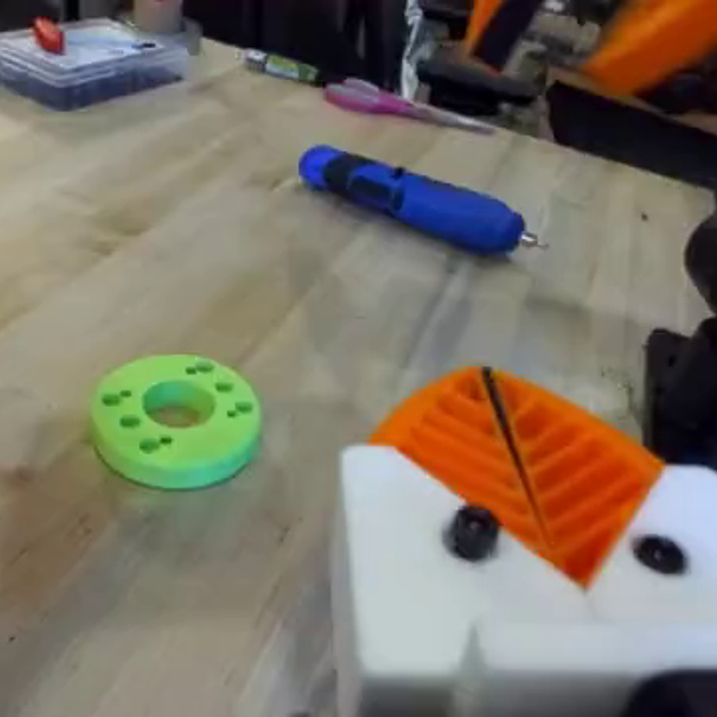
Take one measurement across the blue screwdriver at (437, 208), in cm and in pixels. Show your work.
Actual size ~ 22.7 cm
Endpoints: (302, 157), (538, 246)
Apparent size = sqrt((538 - 302)**2 + (246 - 157)**2) = 252 px
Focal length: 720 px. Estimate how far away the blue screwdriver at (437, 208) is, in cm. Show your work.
Depth = focal length * actual size / apparent size = 720 * 22.7 / 252 = 64.9 cm
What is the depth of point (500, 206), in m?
0.604
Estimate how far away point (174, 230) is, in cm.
56.5
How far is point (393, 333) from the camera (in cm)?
50.5
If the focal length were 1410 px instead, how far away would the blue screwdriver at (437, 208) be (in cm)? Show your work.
Depth = focal length * actual size / apparent size = 1410 * 22.7 / 252 = 127.0 cm
